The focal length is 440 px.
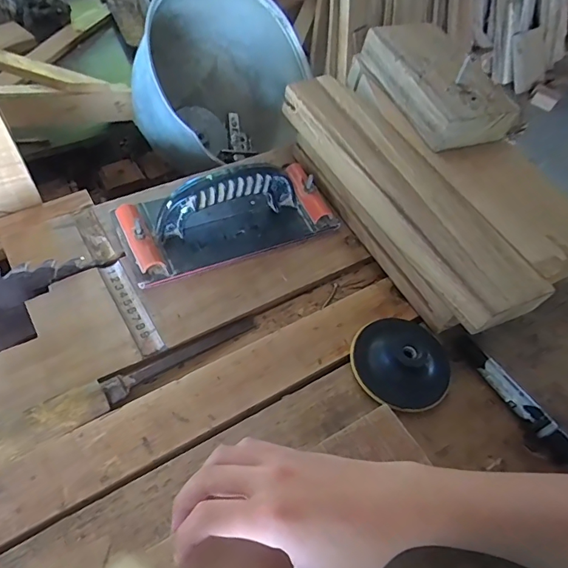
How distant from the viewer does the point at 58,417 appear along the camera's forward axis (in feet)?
1.05

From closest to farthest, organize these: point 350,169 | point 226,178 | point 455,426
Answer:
point 455,426
point 226,178
point 350,169

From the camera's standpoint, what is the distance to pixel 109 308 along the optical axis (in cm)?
39.8

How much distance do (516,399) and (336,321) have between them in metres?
0.17

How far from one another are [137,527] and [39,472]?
86 mm

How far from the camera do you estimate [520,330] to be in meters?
0.45

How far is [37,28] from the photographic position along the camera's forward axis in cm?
79.2

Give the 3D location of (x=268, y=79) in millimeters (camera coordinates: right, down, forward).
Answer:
(-25, -302, 679)

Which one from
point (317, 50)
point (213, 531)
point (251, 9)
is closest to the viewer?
point (213, 531)

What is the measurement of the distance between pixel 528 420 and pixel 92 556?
36.4 cm

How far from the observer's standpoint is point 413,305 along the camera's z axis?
1.464 ft

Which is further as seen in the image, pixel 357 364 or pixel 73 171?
pixel 73 171

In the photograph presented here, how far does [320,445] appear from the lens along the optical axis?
33.1 centimetres

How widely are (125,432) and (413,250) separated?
0.30 metres

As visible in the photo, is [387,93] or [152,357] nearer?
[152,357]

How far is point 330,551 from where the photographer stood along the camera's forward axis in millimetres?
249

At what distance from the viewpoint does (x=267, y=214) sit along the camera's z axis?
0.48 metres

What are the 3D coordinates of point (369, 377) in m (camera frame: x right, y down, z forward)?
(0.073, 0.082, 0.380)

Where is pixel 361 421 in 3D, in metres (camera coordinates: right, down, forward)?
(0.061, 0.111, 0.348)

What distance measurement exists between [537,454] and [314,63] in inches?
87.90

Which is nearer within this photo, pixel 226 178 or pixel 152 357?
pixel 152 357

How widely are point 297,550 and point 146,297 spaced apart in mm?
260

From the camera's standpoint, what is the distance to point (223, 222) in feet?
1.52
